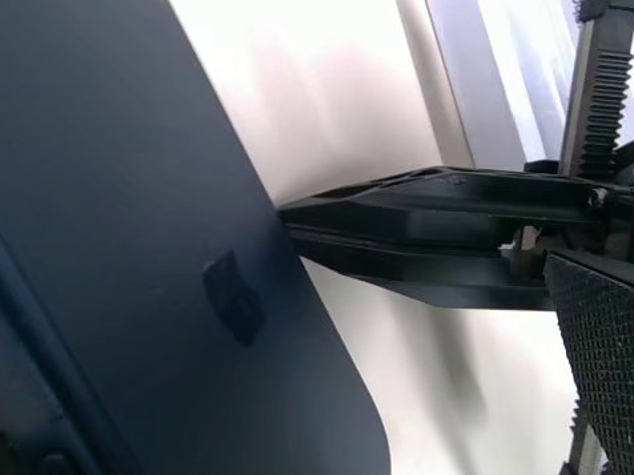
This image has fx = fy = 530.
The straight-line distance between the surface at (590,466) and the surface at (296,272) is 0.081 m.
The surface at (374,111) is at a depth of 0.159 m.
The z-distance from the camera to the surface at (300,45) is 0.141 m.
